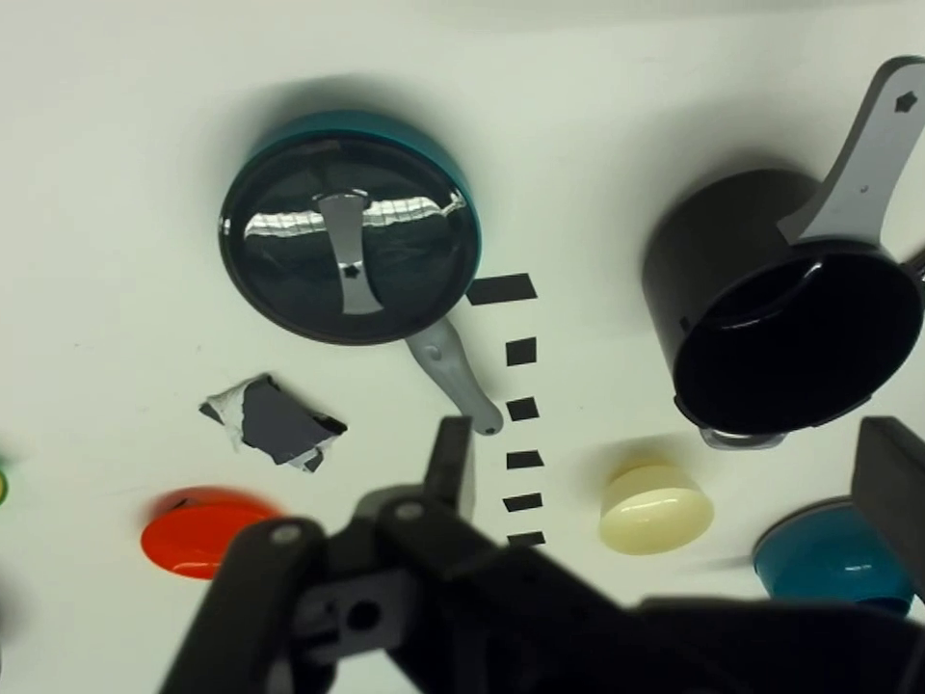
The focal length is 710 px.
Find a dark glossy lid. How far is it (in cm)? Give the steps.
Position in the image: (348, 215)
Edge pixels: (221, 238), (478, 238)
Apparent size = 478 - 221 = 257 px
Real size ≈ 11.2 cm
Depth = focal length * real size / apparent size = 710 * 11.2 / 257 = 30.9 cm
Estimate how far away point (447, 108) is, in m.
0.312
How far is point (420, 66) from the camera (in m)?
0.298
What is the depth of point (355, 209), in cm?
30.5
